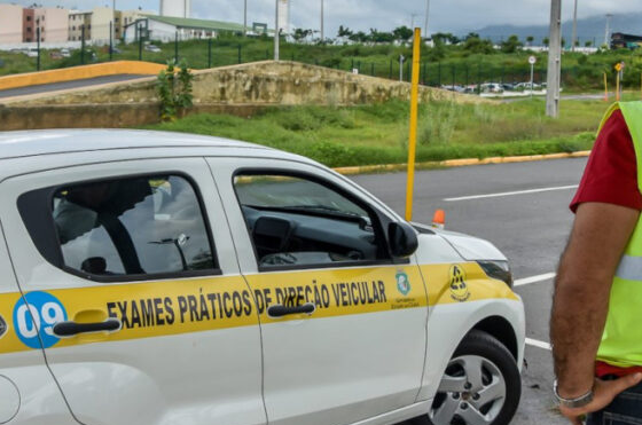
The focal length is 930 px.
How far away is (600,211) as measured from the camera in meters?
2.23

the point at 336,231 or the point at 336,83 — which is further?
the point at 336,83

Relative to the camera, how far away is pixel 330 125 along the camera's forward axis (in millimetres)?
27845

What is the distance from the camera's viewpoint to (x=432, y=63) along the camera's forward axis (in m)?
68.5

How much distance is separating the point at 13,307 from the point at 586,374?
76.2 inches

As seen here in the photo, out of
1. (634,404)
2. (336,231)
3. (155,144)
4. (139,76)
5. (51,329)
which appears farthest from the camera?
(139,76)

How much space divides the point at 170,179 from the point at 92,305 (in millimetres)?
701

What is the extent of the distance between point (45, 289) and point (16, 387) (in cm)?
36

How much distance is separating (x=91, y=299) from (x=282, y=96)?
2711cm

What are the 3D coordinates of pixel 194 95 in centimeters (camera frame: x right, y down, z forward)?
(-367, -338, 2658)

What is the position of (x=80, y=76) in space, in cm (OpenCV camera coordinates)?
(-783, -445, 2974)

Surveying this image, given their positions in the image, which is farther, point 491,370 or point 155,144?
point 491,370

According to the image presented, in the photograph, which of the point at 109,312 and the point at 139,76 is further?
the point at 139,76

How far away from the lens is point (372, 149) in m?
18.7

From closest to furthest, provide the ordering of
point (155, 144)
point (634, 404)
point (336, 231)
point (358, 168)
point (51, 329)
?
point (634, 404)
point (51, 329)
point (155, 144)
point (336, 231)
point (358, 168)

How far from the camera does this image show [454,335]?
15.6 feet

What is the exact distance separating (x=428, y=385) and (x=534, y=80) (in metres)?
67.3

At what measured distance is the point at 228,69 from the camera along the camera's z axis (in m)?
27.9

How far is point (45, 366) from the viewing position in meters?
3.21

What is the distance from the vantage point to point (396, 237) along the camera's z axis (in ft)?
14.8

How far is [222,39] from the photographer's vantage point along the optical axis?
50263mm

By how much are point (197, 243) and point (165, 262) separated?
7.4 inches

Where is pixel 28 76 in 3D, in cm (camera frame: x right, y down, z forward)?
(-889, -414, 2760)
